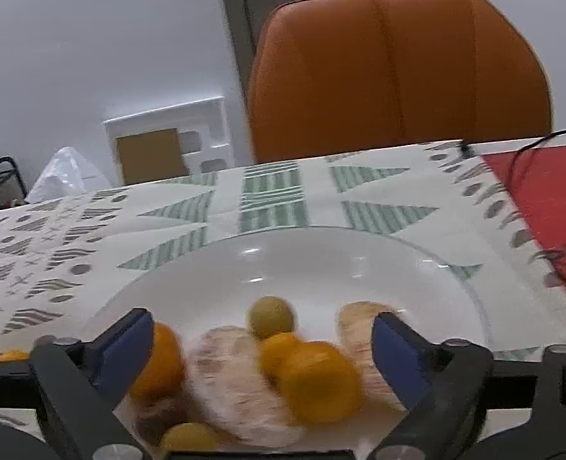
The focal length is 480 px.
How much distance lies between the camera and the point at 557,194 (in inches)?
14.59

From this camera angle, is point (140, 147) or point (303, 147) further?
point (140, 147)

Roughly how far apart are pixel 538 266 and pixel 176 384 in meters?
0.213

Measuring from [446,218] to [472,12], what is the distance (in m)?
0.501

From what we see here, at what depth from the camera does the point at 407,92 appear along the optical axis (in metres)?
0.731

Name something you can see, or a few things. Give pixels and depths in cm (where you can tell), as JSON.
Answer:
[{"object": "white plate", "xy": [375, 255], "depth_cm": 27.5}, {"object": "black cable", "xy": [562, 268]}]

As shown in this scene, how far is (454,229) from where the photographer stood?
0.337m

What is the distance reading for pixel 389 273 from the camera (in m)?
0.265

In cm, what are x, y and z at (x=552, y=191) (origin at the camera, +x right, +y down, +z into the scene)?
(23.7, -3.1, 37.6)

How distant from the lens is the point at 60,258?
1.320 feet

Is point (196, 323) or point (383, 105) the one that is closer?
point (196, 323)

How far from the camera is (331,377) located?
20.3 centimetres

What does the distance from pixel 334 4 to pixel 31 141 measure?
1518 mm

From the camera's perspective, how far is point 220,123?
5.551ft

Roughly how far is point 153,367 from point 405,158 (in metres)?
0.336

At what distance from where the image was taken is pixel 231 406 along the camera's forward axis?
0.693 ft

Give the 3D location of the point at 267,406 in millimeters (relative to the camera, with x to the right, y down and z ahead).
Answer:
(-6, 83, 215)

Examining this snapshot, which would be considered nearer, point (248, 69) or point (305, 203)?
point (305, 203)
